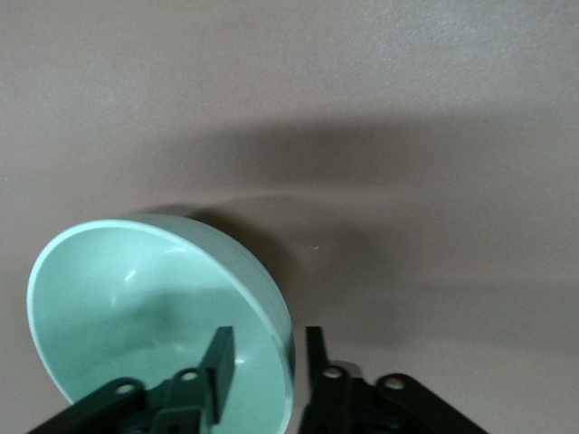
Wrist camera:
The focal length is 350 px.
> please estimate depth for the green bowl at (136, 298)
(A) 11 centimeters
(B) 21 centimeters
(B)
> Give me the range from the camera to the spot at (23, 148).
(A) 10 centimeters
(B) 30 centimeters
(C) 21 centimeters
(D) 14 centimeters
(C)
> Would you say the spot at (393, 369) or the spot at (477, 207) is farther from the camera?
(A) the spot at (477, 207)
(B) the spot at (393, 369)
(B)
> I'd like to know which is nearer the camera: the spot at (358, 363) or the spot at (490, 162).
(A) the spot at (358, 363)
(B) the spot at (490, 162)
(B)
